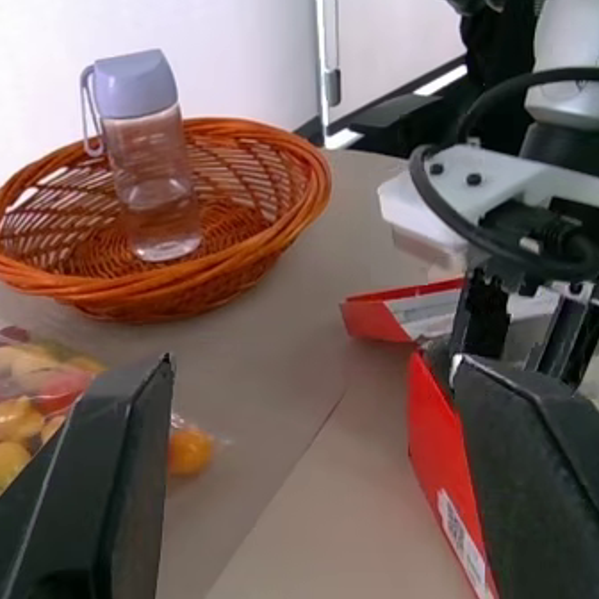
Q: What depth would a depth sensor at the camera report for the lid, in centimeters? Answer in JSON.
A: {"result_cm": 41.9}
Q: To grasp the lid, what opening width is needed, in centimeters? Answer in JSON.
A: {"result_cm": 4.8}
